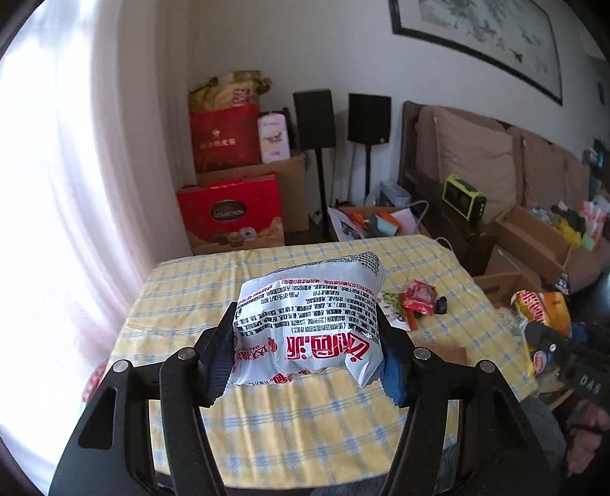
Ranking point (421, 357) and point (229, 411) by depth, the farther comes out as point (229, 411).
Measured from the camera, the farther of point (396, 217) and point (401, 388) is point (396, 217).
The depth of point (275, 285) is 9.8 cm.
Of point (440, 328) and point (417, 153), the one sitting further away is point (417, 153).
